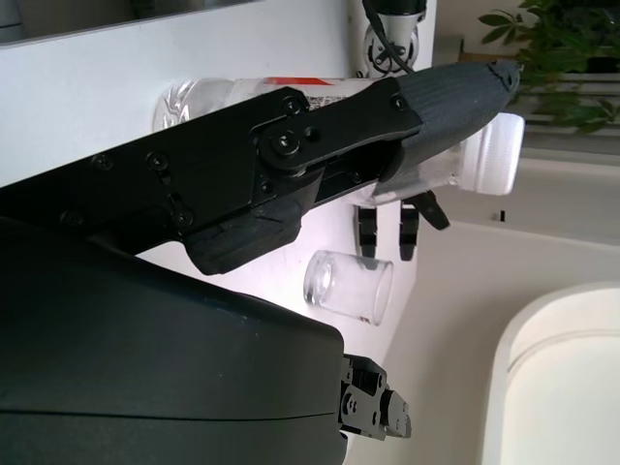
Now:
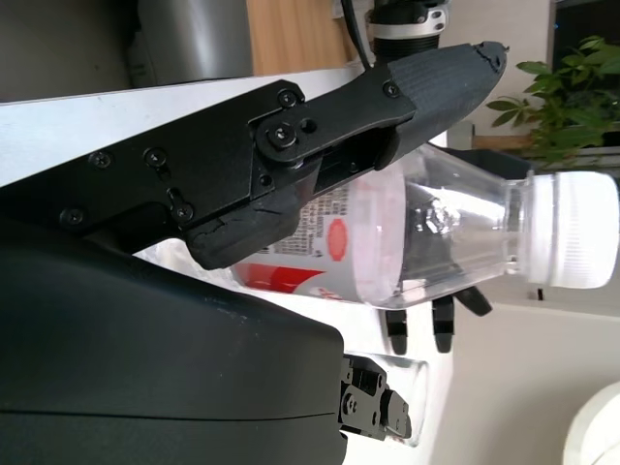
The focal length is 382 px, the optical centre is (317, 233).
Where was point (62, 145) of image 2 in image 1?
[103, 74]
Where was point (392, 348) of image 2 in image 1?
[362, 253]
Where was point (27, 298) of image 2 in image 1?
on the gripper
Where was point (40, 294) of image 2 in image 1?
on the gripper
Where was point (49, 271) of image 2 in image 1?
on the gripper
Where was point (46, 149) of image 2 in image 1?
[91, 78]
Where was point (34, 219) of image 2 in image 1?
on the gripper
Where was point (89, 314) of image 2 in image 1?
on the gripper
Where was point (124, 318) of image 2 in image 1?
on the gripper
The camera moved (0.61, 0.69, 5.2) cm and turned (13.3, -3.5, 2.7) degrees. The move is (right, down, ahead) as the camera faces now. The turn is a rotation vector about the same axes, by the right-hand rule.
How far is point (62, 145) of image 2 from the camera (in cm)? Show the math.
In image 1: (103, 74)
Lens distortion: small
Without the rotation = (103, 74) rotated by (-13.3, 3.5, -2.7) degrees = (140, 182)
Disparity in x = 140 − 62 = 78 px
Pixels from centre = 140 − 317 = -177 px
Depth = (focal length × move right − pixels from centre × move ahead) / disparity = (382 × 0.61 − (-177) × 5.2) / 78 = (233.02 − (-920.4)) / 78 = 1153.42 / 78 = 14.8 cm
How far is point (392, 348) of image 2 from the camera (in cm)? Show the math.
In image 1: (362, 253)
Lens distortion: small
Without the rotation = (362, 253) rotated by (-13.3, 3.5, -2.7) degrees = (391, 342)
Disparity in y = 342 − 348 = -6 px, too small to triangulate
Depth ≈ 48.4 cm
